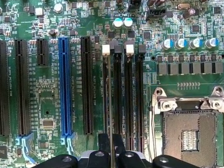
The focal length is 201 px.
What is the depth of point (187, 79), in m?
0.19
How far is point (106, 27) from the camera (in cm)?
19.0
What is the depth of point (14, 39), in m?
0.19
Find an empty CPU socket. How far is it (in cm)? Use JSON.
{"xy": [189, 137], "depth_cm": 18.9}
